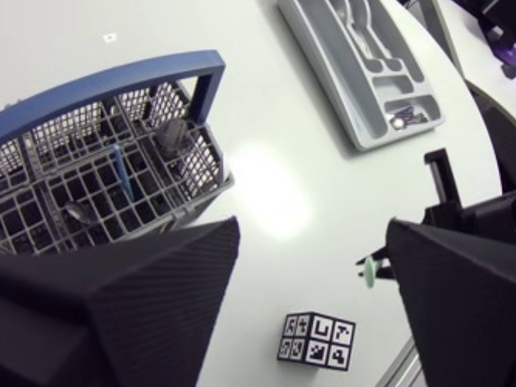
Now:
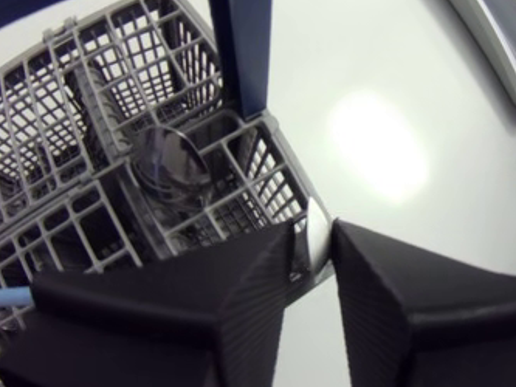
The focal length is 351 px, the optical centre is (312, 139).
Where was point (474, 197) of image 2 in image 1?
[315, 195]
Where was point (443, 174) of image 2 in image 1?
[295, 178]
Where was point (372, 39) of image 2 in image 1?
[257, 95]
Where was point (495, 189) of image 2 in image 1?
[330, 192]
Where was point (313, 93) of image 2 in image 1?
[218, 124]
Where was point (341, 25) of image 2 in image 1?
[239, 85]
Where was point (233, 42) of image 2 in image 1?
[203, 93]
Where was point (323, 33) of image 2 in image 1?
[227, 88]
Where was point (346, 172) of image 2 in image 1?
[234, 171]
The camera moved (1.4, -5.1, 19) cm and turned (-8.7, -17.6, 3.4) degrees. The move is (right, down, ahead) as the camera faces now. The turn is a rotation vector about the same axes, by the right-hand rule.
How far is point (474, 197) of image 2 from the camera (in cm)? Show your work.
Same point in image 1: (315, 195)
Lens distortion: too large to triangulate
Depth by eye ~ 28.2 cm
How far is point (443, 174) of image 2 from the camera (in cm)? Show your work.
Same point in image 1: (295, 178)
Lens distortion: too large to triangulate
Depth by eye ~ 28.2 cm
